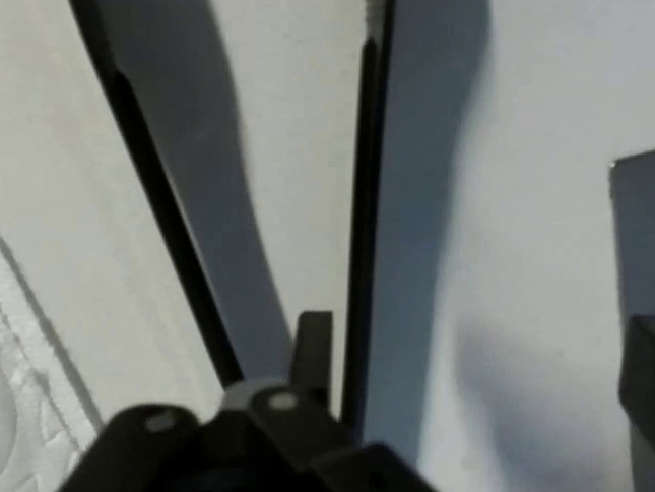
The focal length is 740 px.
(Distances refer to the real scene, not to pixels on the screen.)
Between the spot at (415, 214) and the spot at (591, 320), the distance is sixty-six millimetres.
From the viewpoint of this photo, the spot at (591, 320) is two hundred twenty-four millimetres away.
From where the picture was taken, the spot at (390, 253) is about two hundred nine millimetres away.
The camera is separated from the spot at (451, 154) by two hundred three millimetres.
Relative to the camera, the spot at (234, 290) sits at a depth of two hundred five millimetres.
